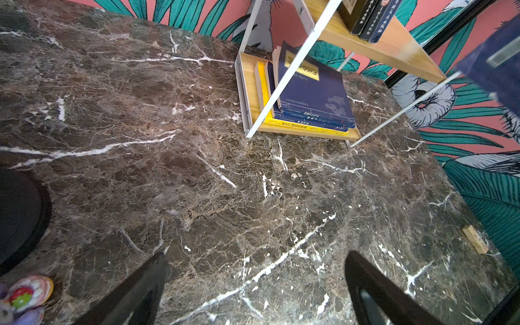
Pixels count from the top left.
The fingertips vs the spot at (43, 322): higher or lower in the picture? The fingertips are higher in the picture.
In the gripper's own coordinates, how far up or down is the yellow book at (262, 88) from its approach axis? Move 38 millimeters up.
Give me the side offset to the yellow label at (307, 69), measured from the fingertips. It comes to 119 millimeters right.
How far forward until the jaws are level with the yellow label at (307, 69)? 363 millimeters in the pointing direction.
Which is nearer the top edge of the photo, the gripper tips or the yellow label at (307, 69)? The yellow label at (307, 69) is closer to the top edge than the gripper tips.
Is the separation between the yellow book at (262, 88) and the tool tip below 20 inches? Yep.
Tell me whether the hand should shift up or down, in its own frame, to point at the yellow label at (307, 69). The gripper should go up.
